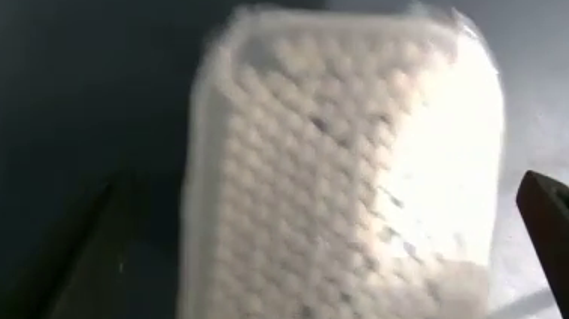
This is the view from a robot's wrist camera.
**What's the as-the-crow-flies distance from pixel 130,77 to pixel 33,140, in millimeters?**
46 mm

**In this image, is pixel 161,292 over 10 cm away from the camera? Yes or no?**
Yes

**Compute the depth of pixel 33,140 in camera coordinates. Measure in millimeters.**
197 mm

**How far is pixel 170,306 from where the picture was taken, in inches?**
7.4 in

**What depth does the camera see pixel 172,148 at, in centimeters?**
19.2 cm

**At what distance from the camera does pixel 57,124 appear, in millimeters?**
197 mm

